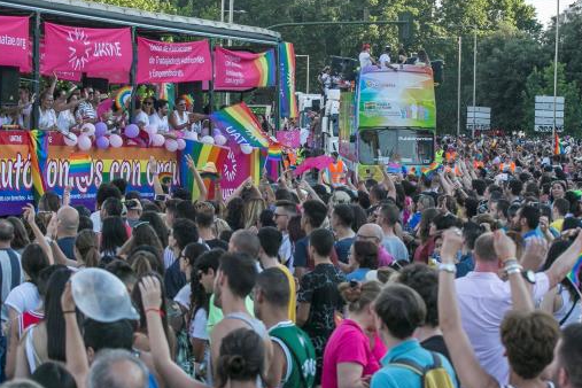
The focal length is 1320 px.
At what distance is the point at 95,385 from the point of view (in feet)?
15.5

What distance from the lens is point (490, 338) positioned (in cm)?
703

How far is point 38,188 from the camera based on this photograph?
54.6 feet

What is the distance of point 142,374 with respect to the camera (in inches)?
188

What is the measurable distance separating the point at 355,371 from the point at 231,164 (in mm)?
14673

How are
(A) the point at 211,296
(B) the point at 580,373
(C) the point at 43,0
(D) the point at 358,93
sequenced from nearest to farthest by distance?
(B) the point at 580,373
(A) the point at 211,296
(C) the point at 43,0
(D) the point at 358,93

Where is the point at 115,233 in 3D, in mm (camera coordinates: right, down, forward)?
(-1307, 295, 9885)

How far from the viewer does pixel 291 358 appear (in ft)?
21.0

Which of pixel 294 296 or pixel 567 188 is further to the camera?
pixel 567 188

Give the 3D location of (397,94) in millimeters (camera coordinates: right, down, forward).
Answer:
(2445, -2275, 30091)

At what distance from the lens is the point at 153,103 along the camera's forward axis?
66.7 feet

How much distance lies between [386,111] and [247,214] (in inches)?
697

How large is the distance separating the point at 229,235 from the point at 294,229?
0.97 metres

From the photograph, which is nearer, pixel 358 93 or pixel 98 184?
pixel 98 184

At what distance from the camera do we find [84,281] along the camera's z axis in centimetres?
522

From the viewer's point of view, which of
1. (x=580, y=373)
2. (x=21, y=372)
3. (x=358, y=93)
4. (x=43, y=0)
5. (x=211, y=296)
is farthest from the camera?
(x=358, y=93)

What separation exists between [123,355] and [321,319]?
3.35 metres

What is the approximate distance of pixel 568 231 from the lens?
1049cm

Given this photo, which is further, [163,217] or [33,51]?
[33,51]

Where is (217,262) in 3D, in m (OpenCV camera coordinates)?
(-0.42, 0.40, 7.65)

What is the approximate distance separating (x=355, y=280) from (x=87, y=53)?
10292 millimetres

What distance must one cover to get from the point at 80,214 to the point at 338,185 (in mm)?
9184

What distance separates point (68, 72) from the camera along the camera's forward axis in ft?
58.7
